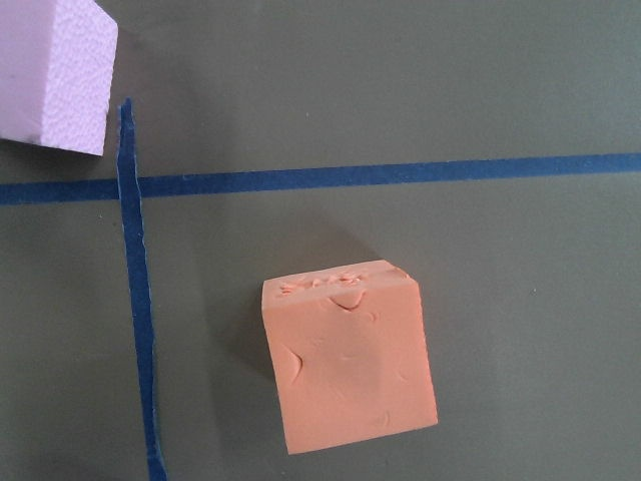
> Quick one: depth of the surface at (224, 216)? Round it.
Roughly 22cm.
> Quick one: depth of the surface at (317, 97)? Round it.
Roughly 22cm.
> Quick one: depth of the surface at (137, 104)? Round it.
Roughly 22cm.
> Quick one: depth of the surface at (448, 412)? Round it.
Roughly 25cm.
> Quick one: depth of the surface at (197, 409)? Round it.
Roughly 23cm.
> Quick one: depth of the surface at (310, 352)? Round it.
Roughly 17cm.
